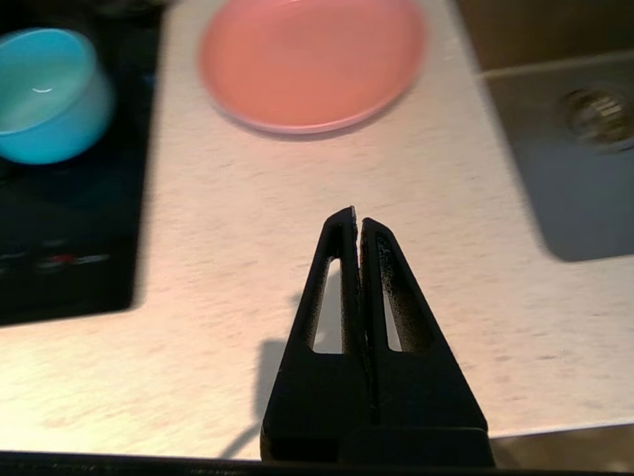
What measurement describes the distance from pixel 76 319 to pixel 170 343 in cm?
7.6

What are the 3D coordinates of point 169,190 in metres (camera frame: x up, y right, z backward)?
(0.039, -0.121, -0.349)

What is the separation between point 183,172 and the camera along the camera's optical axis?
13.99 inches

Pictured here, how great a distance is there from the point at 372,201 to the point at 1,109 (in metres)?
0.330

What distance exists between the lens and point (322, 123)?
349mm

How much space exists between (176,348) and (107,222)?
120mm

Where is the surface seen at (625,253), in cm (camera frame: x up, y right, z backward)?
(-1.1, 21.2, -29.6)

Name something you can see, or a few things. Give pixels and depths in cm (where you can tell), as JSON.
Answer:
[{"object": "teal bowl", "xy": [23, 96], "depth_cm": 38.2}, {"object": "steel sink", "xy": [615, 198]}, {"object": "pink plate", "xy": [311, 62], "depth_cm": 40.5}]

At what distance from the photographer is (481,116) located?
1.168 ft

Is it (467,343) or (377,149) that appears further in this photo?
(377,149)

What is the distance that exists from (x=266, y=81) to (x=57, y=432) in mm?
319

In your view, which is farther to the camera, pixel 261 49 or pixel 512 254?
pixel 261 49

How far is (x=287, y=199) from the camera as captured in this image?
1.098ft

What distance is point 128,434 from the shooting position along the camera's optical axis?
10.66 inches

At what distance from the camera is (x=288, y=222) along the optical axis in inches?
12.82

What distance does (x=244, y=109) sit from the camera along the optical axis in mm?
366

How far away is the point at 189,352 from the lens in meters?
0.290
